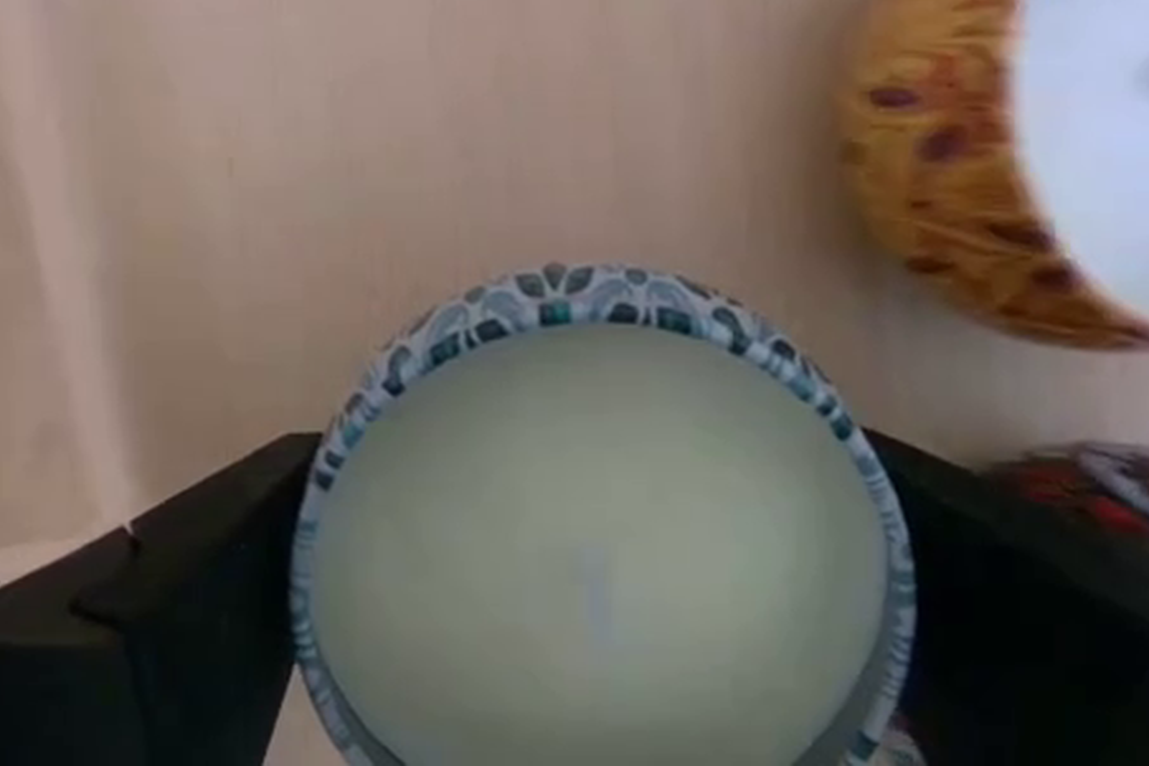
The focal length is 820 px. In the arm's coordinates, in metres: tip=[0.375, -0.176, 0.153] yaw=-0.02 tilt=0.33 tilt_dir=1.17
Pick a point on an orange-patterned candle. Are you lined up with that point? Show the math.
Orange-patterned candle: pixel (1084, 95)
Where the gripper would land: (570, 453)
Offset right in the image: about 0.049 m
Offset up in the image: about 0.043 m
Image right, in the arm's axes = (cos(yaw), sin(yaw)) = (cos(-0.02), sin(-0.02)) = (1.000, -0.020)
Image up, in the arm's axes = (-sin(yaw), cos(yaw)) = (0.020, 1.000)
Move = offset right * image right + offset up * image up = 0.049 * (1.000, -0.020) + 0.043 * (0.020, 1.000) = (0.050, 0.042) m
New position = tip + move = (0.375, -0.176) + (0.050, 0.042) = (0.425, -0.134) m
Length of the move = sqrt(0.050^2 + 0.042^2) = 0.065 m
Lined up (within 0.02 m)? 0.065 >= 0.02, so no
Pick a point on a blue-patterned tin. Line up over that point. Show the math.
Blue-patterned tin: pixel (602, 538)
Where the gripper would land: (570, 453)
Offset right in the image: about -0.004 m
Offset up in the image: about -0.001 m
Image right, in the arm's axes = (cos(yaw), sin(yaw)) = (cos(-0.02), sin(-0.02)) = (1.000, -0.020)
Image up, in the arm's axes = (-sin(yaw), cos(yaw)) = (0.020, 1.000)
Move = offset right * image right + offset up * image up = -0.004 * (1.000, -0.020) + (-0.001) * (0.020, 1.000) = (-0.004, -0.001) m
New position = tip + move = (0.375, -0.176) + (-0.004, -0.001) = (0.371, -0.177) m
Length of the move = sqrt((-0.004)^2 + (-0.001)^2) = 0.004 m
Already lined up (within 0.02 m)? 0.004 < 0.02, so yes
